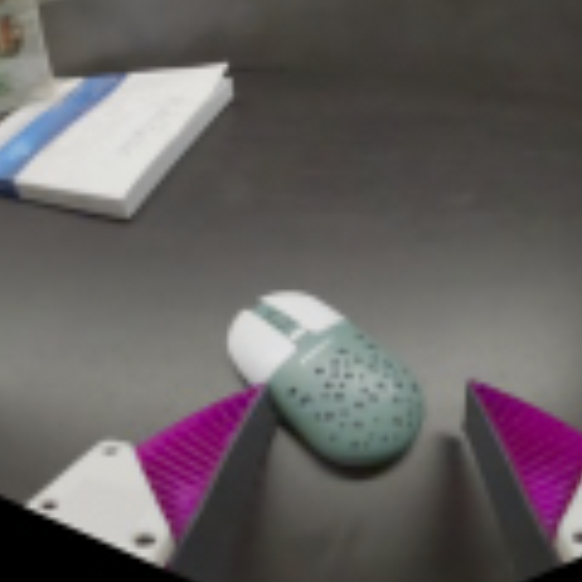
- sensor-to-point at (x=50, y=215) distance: 12.6 in.
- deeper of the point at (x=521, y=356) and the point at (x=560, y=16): The point at (x=560, y=16).
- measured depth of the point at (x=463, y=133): 15.3 in.
